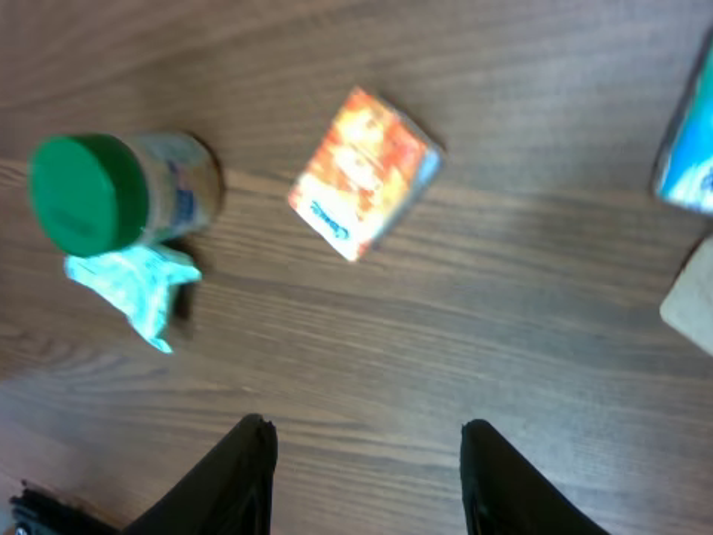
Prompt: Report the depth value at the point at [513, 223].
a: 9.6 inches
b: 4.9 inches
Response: a

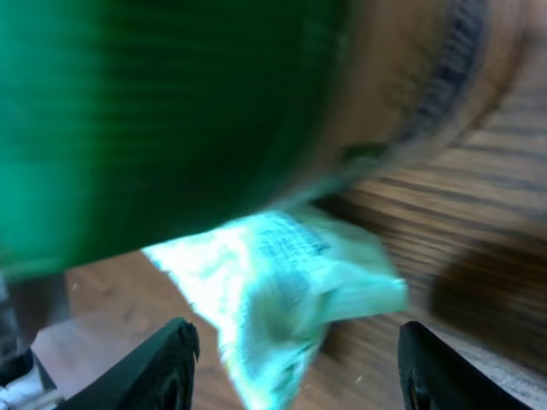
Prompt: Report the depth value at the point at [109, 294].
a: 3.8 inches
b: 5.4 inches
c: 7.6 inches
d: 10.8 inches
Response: d

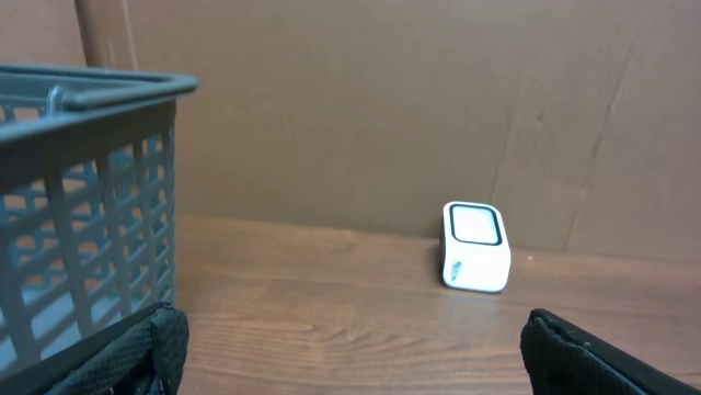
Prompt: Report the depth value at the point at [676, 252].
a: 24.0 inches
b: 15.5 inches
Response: a

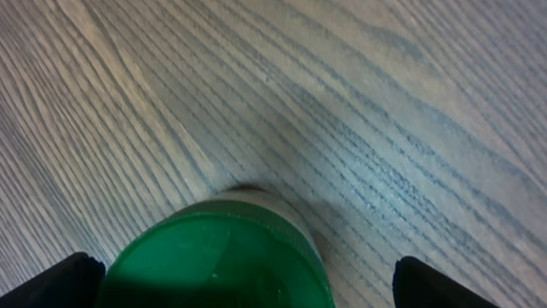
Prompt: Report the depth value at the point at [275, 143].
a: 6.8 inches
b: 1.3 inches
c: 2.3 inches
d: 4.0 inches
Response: a

